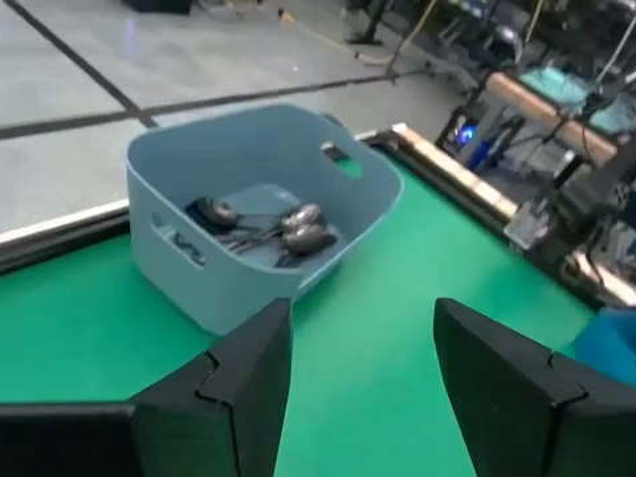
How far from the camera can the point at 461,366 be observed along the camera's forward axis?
3.50 inches

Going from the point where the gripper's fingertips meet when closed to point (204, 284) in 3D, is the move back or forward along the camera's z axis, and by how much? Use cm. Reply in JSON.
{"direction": "forward", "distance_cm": 22.8}

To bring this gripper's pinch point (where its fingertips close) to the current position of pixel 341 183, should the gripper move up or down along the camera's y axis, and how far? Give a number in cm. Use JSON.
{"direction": "up", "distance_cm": 8.6}

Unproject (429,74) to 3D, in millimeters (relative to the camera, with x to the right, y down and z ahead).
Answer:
(1219, -1778, 4647)

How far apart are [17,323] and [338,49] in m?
4.141

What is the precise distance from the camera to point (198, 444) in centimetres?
4.9

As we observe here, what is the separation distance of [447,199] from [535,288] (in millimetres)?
211

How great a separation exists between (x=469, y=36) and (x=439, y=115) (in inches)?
54.80

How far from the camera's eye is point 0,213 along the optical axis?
1358 mm

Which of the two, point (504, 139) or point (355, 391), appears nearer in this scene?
point (355, 391)

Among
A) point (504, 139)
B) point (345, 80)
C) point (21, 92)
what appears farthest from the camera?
point (345, 80)

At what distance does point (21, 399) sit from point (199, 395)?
304 mm

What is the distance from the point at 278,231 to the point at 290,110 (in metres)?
0.142

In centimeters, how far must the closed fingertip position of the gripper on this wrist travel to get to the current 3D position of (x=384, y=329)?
37.4

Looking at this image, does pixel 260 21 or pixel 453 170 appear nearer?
pixel 453 170

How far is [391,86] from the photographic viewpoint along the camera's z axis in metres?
3.827

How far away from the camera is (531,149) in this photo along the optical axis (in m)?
3.323

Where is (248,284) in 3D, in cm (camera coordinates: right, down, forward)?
(-5.1, 3.4, 31.7)

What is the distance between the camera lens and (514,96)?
1792mm

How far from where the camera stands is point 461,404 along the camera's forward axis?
8.9cm

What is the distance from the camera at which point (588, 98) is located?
6.446 ft

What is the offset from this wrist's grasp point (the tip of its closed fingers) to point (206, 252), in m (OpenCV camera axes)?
(-0.093, -0.010, 0.203)

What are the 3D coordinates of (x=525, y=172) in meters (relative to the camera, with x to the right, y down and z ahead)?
(1.443, -0.456, 2.953)

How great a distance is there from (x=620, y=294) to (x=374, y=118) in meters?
2.589

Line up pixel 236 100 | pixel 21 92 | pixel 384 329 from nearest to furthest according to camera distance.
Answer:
pixel 384 329, pixel 21 92, pixel 236 100

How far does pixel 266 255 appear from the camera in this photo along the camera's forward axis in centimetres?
47.6
